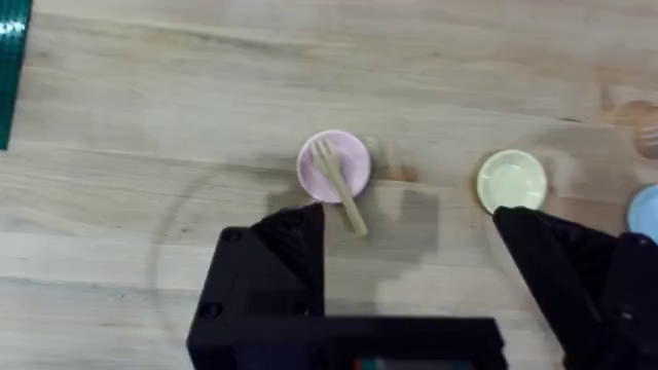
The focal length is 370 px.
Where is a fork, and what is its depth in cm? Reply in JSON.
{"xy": [323, 150], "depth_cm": 39.9}
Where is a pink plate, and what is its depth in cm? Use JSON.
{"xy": [351, 148], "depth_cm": 40.7}
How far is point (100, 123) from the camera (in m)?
0.395
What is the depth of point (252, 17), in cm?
40.5
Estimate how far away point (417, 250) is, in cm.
42.1
